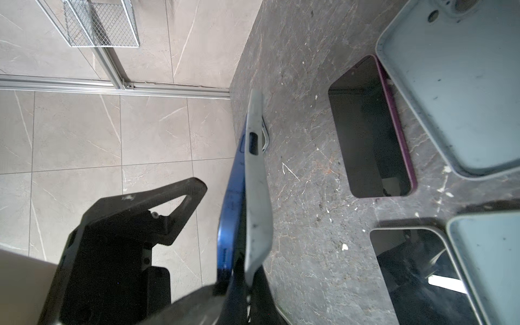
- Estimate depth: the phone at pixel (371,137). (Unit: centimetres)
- 20.8cm
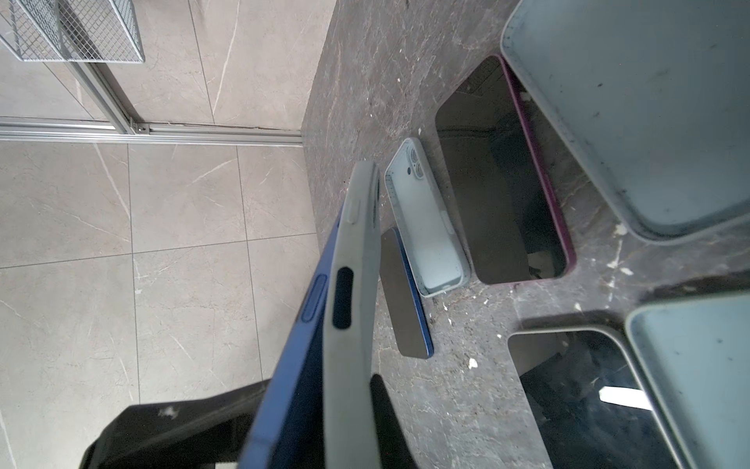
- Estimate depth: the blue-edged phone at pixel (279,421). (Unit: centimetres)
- 5.8cm
